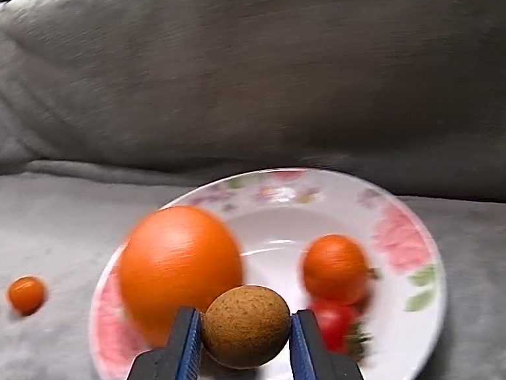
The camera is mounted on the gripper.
Say the tomato at [334, 317] is blown rightward. Does it drift toward the middle or the edge of the image?
The edge
A person faces the camera. To push the brown round fruit at [246, 323] toward the tomato at [334, 317], which way should they slide it, their right or left?
Left
